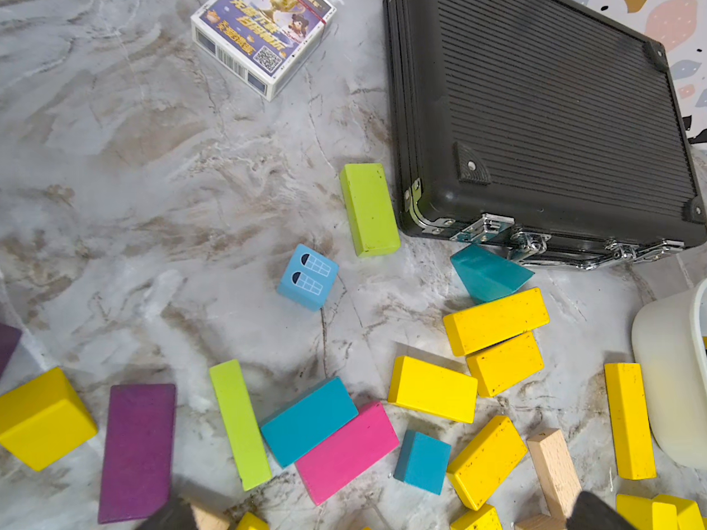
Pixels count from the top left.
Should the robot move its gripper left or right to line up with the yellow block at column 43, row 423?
Left.
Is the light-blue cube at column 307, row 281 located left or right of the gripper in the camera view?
Left.
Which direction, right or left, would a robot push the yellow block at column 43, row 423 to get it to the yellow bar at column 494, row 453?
Right.
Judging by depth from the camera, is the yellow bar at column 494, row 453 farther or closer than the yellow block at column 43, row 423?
Farther.
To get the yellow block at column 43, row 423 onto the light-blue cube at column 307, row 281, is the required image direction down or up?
Up.
